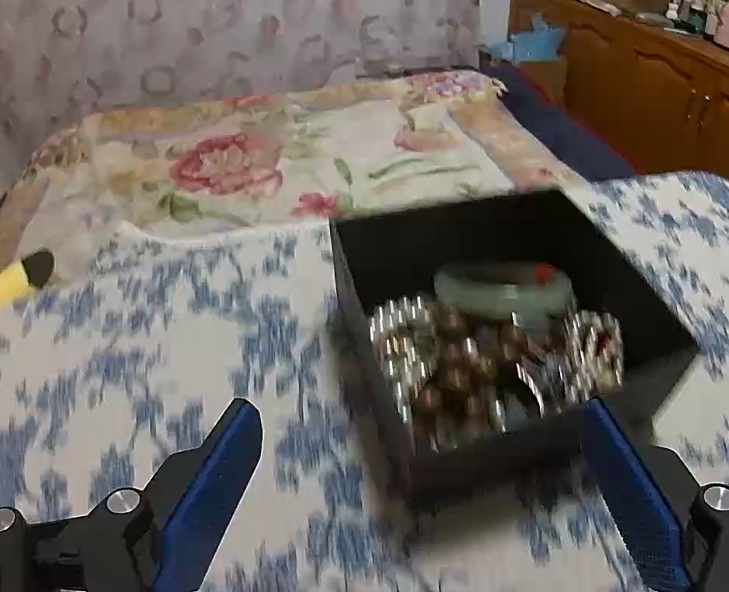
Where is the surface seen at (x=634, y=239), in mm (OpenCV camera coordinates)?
(191, -40, 299)

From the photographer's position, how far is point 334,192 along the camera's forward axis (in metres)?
0.875

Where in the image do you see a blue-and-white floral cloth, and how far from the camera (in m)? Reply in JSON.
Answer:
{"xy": [114, 370], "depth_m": 0.234}

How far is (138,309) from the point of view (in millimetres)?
267

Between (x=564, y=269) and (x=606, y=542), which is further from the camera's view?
(x=564, y=269)

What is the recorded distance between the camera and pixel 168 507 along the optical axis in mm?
78

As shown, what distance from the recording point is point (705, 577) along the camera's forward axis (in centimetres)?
4.8

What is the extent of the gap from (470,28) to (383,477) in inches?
85.41

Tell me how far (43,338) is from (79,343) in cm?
3.3

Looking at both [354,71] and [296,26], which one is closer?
[296,26]

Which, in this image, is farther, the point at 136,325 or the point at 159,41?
the point at 159,41

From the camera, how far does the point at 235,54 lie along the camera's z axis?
1.730 m

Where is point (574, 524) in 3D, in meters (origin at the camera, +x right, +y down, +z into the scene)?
(0.083, 0.095, 0.166)

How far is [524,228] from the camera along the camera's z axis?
251 millimetres

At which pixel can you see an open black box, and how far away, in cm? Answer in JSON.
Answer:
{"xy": [625, 292], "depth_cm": 20.2}

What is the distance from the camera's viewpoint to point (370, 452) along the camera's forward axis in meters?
0.199

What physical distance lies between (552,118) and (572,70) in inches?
30.11

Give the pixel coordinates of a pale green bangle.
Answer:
(505,288)

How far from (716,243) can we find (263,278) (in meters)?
0.333

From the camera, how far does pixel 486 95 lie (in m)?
1.180
